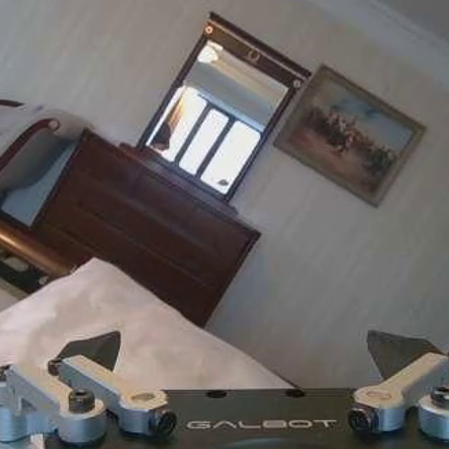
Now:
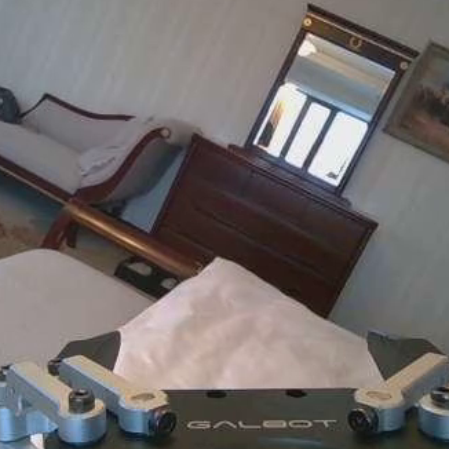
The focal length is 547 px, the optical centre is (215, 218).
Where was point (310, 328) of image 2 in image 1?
[181, 335]
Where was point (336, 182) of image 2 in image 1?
[225, 190]
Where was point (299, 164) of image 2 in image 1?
[192, 170]
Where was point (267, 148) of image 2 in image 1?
[162, 150]
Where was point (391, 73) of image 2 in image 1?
[285, 89]
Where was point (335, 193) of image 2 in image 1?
[223, 201]
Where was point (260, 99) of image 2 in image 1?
[157, 100]
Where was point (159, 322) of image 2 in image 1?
[17, 324]
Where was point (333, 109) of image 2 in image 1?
[231, 117]
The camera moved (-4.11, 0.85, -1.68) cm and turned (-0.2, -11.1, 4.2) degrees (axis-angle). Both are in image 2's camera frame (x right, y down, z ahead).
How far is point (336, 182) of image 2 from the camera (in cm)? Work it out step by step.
Match in image 1: (225, 190)
Lens distortion: small
Corrected for the turn = (225, 190) rotated by (0.2, 11.1, -4.2) degrees = (330, 183)
Disparity in x = 330 - 336 = -6 px, too small to triangulate
Estimated depth ≈ 339.5 cm
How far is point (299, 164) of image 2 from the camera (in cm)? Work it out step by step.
Match in image 1: (192, 170)
Lens distortion: small
Corrected for the turn = (192, 170) rotated by (0.2, 11.1, -4.2) degrees = (295, 165)
Disparity in x = 295 - 299 = -4 px, too small to triangulate
Estimated depth ≈ 343.1 cm
